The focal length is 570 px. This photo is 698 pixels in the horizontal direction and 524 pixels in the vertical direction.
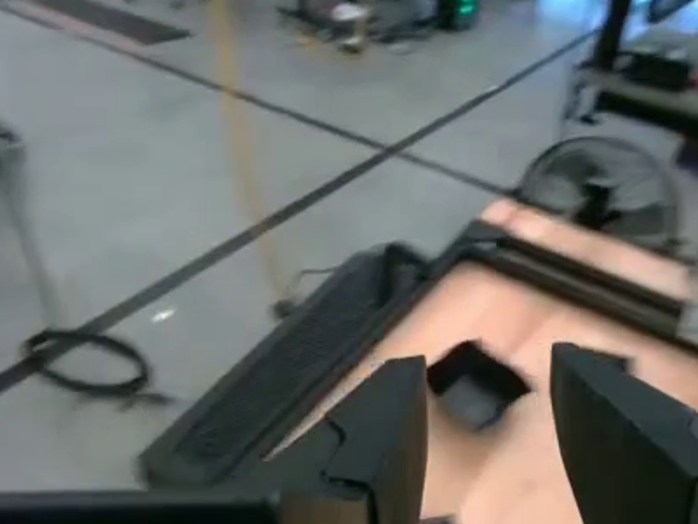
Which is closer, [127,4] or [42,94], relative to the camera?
[42,94]

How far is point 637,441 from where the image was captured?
0.211ft

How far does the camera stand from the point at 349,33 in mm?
4344

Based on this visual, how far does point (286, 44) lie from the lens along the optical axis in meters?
4.195

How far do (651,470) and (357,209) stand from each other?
2357 mm

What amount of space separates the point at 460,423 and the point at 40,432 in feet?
4.342

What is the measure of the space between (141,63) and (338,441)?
4.020 metres

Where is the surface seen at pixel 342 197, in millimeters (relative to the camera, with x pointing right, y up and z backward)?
(-22, 280, -2485)

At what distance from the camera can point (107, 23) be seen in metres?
4.233

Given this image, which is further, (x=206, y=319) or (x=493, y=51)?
(x=493, y=51)

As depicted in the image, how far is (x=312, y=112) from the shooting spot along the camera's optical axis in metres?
3.219

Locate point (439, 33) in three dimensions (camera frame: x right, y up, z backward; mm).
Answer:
(771, 1930, -4708)

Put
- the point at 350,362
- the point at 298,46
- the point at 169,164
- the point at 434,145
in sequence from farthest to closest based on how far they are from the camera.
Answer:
the point at 298,46, the point at 434,145, the point at 169,164, the point at 350,362

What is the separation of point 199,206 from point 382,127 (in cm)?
117.9

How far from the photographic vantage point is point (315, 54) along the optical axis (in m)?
4.065

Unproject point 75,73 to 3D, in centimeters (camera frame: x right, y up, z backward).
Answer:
(-153.7, 107.2, -345.3)

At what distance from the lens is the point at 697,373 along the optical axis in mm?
570

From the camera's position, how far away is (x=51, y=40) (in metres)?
3.868

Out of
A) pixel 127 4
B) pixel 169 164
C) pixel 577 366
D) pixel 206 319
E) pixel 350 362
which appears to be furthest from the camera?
pixel 127 4

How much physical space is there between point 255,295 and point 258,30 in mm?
3107

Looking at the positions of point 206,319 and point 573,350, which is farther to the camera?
point 206,319

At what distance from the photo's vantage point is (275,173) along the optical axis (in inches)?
103.78

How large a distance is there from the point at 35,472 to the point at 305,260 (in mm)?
1023
